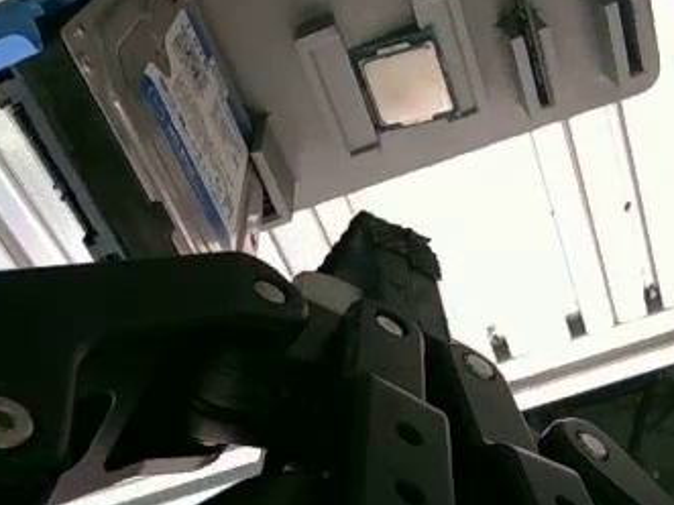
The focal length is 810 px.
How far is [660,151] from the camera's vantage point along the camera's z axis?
368mm

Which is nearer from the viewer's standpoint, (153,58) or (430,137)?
(153,58)

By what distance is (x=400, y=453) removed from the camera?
0.090 meters

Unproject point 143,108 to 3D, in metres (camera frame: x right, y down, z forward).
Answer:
(-0.051, -0.038, 0.215)

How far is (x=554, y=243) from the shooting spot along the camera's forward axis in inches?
15.33

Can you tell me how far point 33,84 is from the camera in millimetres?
187

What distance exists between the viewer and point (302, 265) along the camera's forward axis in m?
0.392

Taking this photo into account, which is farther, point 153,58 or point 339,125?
point 339,125

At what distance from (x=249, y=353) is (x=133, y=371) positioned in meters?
0.017

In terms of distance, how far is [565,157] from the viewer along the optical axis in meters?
0.368

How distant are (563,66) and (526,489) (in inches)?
10.74

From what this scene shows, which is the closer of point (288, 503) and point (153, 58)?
point (288, 503)

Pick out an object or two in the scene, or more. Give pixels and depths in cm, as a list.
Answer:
- disk (167,102): 23.6 cm

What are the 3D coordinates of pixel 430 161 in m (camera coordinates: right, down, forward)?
(0.041, -0.039, 0.359)

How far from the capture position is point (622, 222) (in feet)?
1.268

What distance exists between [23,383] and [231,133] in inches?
9.01

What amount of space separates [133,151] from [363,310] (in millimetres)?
98

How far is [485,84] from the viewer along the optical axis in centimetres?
33.9
